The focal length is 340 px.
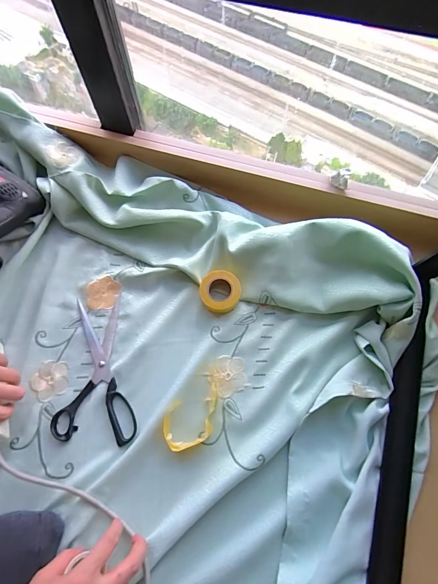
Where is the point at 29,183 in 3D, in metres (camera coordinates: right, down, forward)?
(-0.344, -0.196, 0.612)

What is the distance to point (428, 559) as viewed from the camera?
1.449 feet

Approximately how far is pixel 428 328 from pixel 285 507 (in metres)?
0.336

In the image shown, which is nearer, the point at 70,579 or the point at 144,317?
the point at 70,579

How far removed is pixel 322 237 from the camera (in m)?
0.545

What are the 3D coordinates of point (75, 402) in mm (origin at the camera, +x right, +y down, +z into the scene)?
(-216, 166, 508)

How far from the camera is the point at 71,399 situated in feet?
1.691

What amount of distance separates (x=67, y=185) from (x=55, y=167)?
0.051 metres

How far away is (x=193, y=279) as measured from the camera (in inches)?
22.40

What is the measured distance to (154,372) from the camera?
52.9 cm

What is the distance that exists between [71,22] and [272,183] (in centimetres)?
38.2

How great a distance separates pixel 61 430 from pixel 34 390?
0.261 feet

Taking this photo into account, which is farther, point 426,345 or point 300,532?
point 426,345

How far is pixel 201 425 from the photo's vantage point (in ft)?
1.634

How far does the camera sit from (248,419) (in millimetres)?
497

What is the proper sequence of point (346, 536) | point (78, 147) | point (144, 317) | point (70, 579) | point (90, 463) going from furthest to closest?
point (78, 147), point (144, 317), point (90, 463), point (346, 536), point (70, 579)

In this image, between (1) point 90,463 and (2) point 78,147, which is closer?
(1) point 90,463

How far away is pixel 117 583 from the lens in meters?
0.370

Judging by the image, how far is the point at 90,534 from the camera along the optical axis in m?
0.448

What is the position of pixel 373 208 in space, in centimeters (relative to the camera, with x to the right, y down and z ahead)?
(26.9, -14.5, 59.0)

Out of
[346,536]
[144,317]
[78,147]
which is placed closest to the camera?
[346,536]

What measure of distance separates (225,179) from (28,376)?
1.563 ft

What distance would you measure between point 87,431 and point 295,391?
12.33 inches
